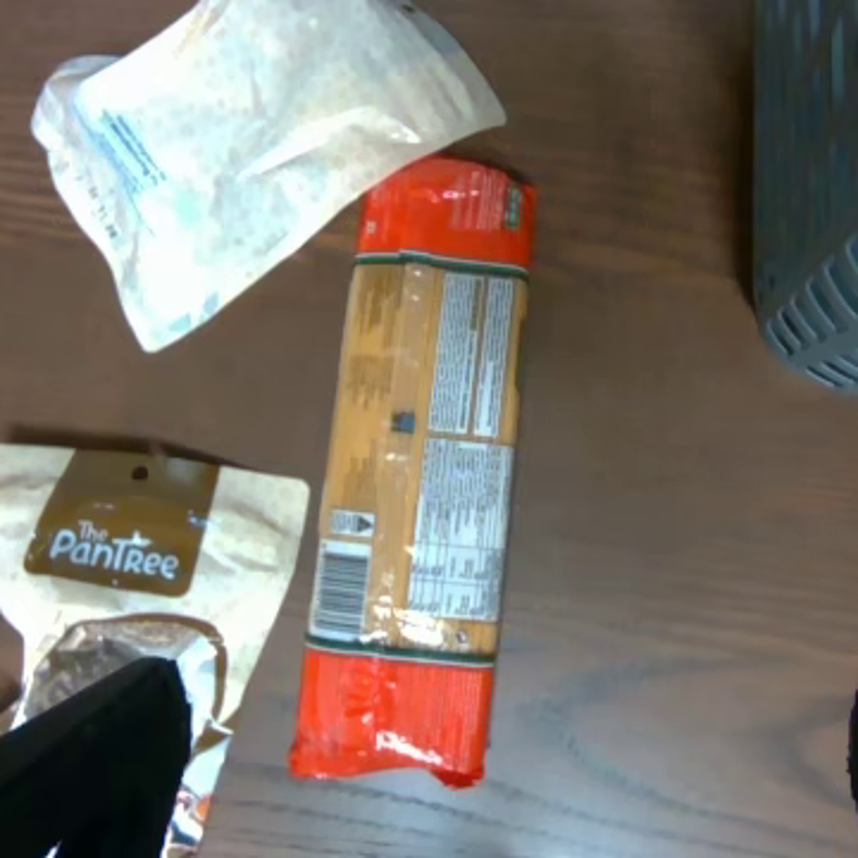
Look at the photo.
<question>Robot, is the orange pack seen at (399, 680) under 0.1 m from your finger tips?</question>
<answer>Nope</answer>
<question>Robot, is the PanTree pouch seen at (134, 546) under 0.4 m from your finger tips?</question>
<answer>Yep</answer>
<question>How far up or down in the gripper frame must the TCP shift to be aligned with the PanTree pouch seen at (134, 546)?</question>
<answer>0.128 m down</answer>
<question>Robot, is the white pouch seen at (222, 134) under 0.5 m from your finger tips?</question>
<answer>Yep</answer>
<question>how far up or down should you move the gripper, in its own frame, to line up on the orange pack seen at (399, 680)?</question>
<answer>0.178 m down</answer>
